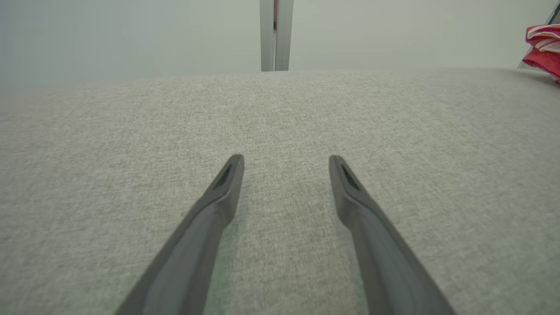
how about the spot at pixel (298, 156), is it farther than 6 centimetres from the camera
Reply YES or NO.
YES
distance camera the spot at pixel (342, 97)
I'd estimate 19.6 centimetres.
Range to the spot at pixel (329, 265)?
Estimated at 8.2 centimetres.
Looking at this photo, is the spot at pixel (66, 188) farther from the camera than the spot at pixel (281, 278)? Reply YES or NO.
YES
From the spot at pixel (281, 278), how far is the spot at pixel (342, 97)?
That's roughly 16.3 centimetres.
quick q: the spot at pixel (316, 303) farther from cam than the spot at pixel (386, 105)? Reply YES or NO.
NO
